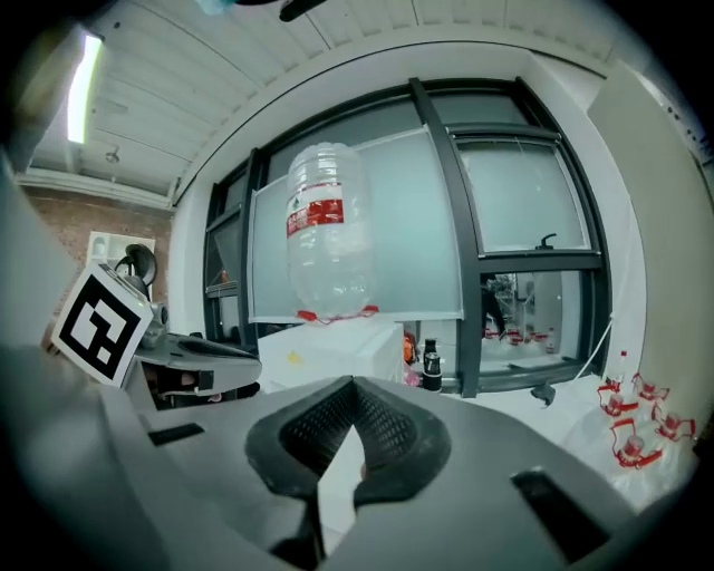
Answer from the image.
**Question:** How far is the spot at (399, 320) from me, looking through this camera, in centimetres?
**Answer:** approx. 90.4cm

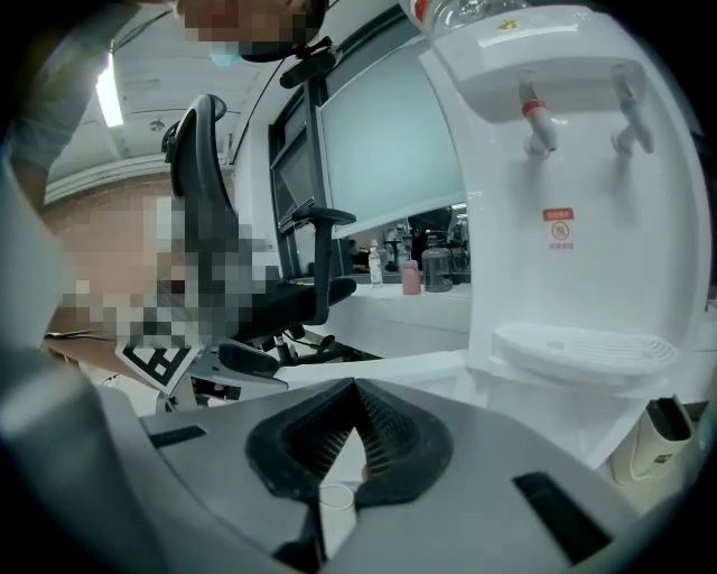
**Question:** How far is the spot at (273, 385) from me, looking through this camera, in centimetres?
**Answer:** approx. 18.0cm

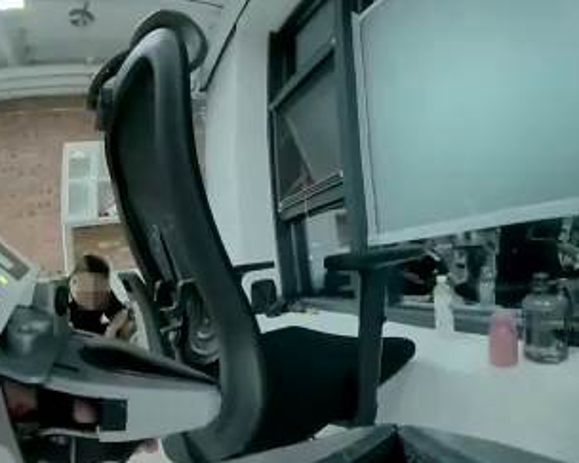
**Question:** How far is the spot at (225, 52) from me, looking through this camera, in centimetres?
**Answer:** approx. 256.8cm

